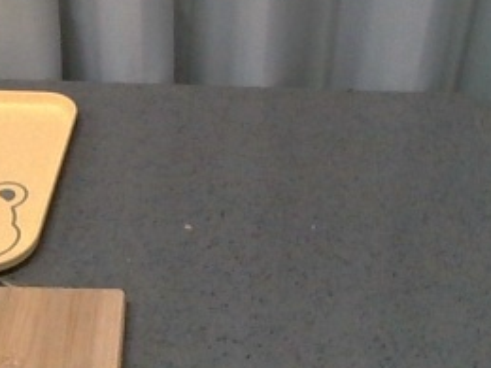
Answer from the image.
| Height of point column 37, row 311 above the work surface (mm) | 15 |
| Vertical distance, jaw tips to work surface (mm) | 278 |
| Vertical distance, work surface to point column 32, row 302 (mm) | 16 |
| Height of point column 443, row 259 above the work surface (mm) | 0 |
